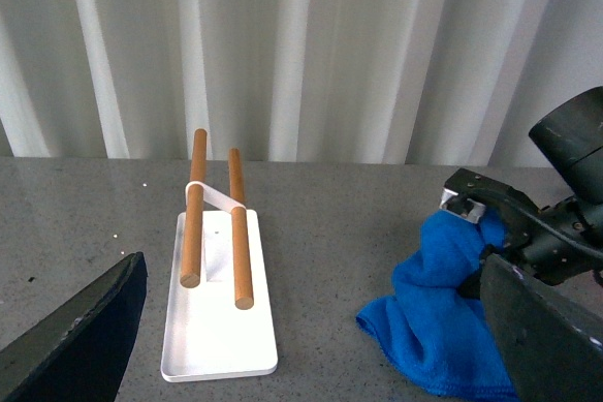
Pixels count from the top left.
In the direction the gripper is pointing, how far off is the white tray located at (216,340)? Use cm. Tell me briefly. The white tray located at (216,340) is 19.9 cm ahead.
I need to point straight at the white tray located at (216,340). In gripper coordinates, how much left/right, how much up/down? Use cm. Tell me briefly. You'd move 6.4 cm to the left and 26.9 cm down.
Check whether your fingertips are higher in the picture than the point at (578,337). Yes.
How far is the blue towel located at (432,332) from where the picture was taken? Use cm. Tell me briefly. About 34.2 cm.
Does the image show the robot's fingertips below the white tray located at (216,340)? No.
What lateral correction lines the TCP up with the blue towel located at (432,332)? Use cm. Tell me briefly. Something like 12.4 cm to the right.
